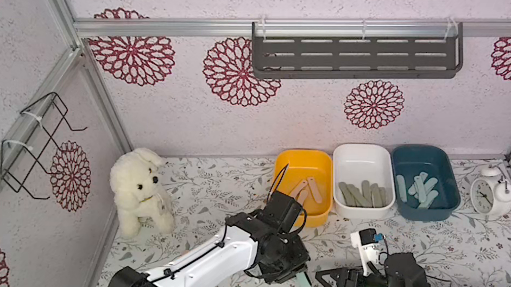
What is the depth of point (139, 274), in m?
0.492
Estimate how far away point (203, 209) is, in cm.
111.6
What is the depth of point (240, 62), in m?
1.033
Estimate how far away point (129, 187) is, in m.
0.927
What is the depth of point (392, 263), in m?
0.707
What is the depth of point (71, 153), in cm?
97.6
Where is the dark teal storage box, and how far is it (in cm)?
(409, 161), 119.0 cm
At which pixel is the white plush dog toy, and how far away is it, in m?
(140, 201), 0.965 m
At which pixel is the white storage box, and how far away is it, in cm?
(360, 178), 117.1 cm
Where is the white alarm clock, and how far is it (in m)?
(492, 195), 1.017 m
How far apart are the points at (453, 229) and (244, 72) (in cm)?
69.3
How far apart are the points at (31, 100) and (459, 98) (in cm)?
103.6
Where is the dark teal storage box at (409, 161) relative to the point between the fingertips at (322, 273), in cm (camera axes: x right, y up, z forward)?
27.2, 26.6, 33.4
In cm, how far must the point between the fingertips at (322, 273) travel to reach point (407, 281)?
21.9
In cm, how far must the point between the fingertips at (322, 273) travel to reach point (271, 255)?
22.1
